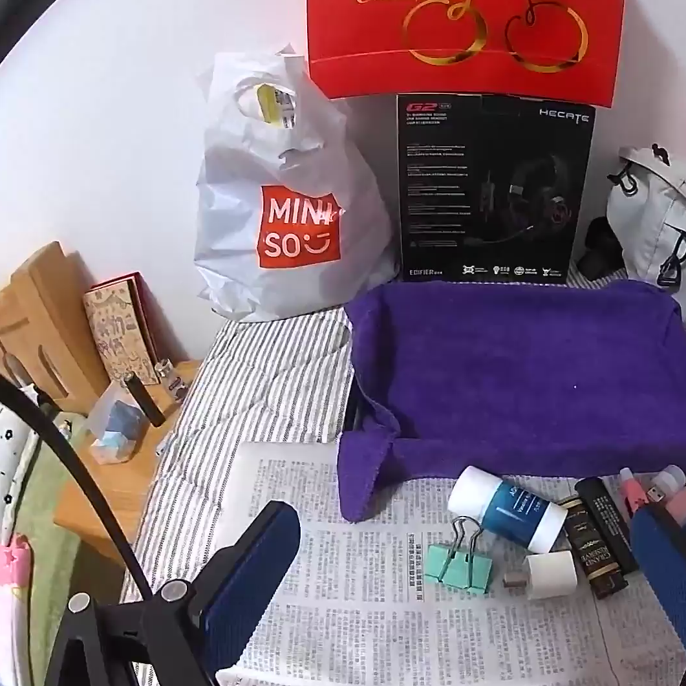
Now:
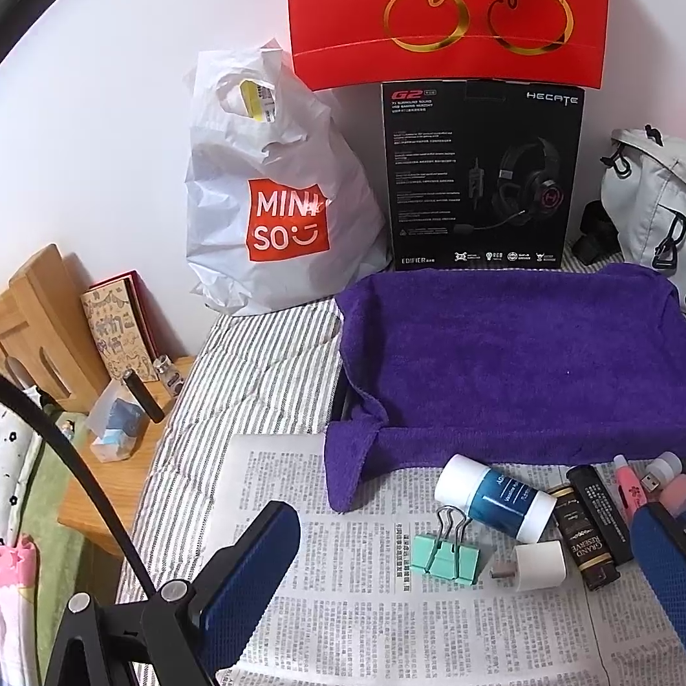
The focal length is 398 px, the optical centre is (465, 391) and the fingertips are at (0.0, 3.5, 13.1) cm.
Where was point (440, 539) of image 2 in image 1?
[454, 549]
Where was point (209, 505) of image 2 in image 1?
[217, 513]
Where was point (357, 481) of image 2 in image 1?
[370, 491]
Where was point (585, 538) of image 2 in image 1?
[594, 548]
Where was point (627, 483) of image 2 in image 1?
[633, 495]
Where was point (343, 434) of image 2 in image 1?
[356, 444]
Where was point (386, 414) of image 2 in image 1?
[399, 424]
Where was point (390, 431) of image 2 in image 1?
[403, 442]
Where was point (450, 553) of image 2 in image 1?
[463, 563]
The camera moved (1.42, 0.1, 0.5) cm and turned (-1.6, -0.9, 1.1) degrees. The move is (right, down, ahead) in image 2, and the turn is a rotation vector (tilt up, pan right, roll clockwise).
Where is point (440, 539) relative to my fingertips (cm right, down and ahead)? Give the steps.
In image 1: (454, 549)
Lens distortion: small
Corrected for the turn = (454, 549) rotated by (1.6, 0.9, -1.1) degrees = (463, 536)
Disparity in x = 463 − 440 = 23 px
Pixels from centre = 463 − 465 = -2 px
Depth = (focal length × move right − pixels from centre × move ahead) ÷ disparity = (398 × 1.42 − (-2) × 0.5) ÷ 23 = (565.16 − (-1)) ÷ 23 = 566.16 ÷ 23 = 24.6 cm
Right of the camera ≈ -1.6 cm
Down from the camera ≈ 9.6 cm
From the fingertips = (right, down, depth) − fingertips = (-1.6, 9.6, 24.6) − (0.0, 3.5, 13.1) = (-1.6, 6.1, 11.5) cm
If I closed now, would that point be between the fingertips? no
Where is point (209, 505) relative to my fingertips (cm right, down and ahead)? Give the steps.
In image 1: (217, 513)
Lens distortion: too large to triangulate
Depth ≈ 26.1 cm
Right of the camera ≈ -20.6 cm
Down from the camera ≈ 9.2 cm
From the fingertips = (right, down, depth) − fingertips = (-20.6, 9.2, 26.1) − (0.0, 3.5, 13.1) = (-20.6, 5.7, 13.0) cm
If I closed now, would that point be between the fingertips? no
